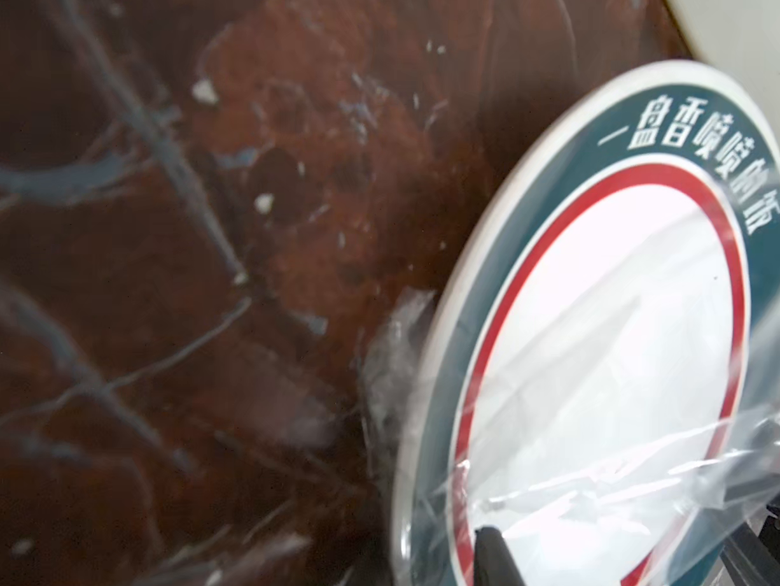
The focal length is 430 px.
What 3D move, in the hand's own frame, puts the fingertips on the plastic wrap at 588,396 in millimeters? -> 45 millimeters to the right; 9 millimeters up; 40 millimeters forward
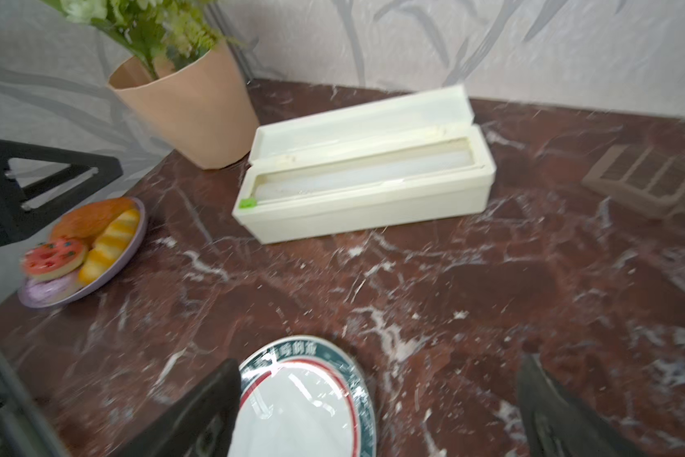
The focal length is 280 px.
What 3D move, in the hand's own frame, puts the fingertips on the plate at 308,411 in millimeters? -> 72 millimeters to the left; 209 millimeters down; 106 millimeters forward
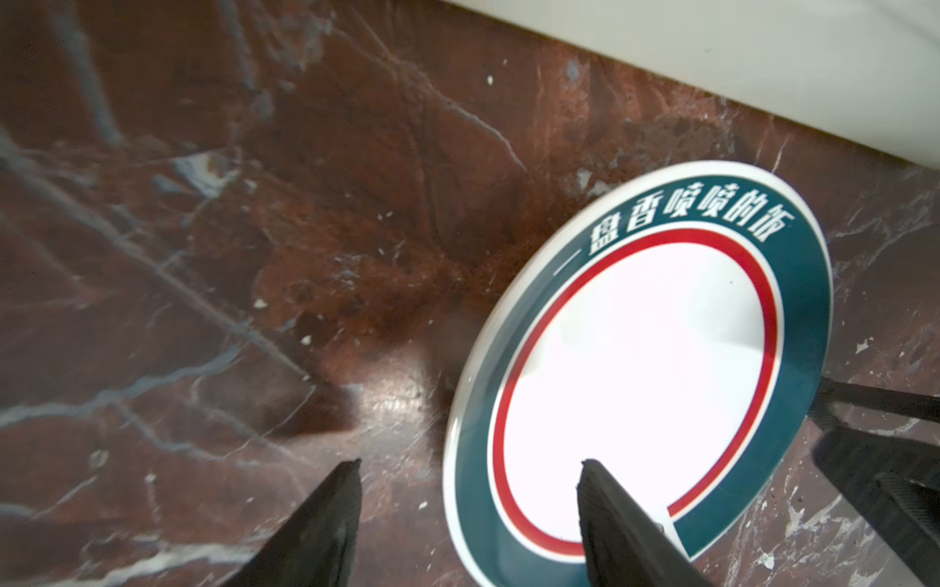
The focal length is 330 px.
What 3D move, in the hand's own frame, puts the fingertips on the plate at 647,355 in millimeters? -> 74 millimeters to the right; 5 millimeters up; 47 millimeters forward
